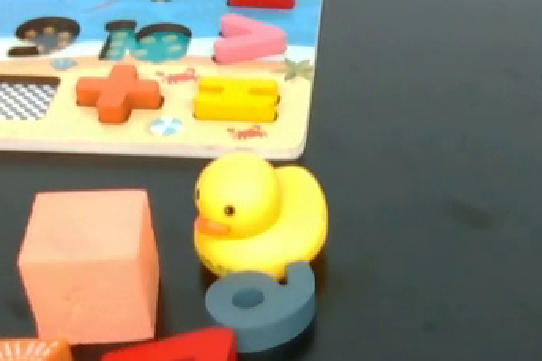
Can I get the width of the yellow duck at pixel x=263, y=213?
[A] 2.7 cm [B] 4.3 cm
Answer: [B] 4.3 cm
